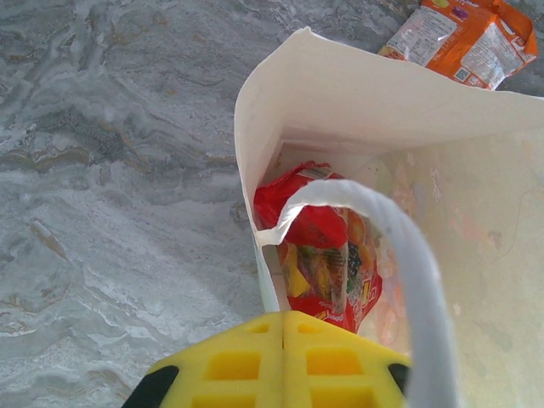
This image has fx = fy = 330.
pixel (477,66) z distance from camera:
34.2 cm
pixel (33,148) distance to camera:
32.5 cm
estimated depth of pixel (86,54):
33.0 cm
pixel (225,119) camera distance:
35.1 cm
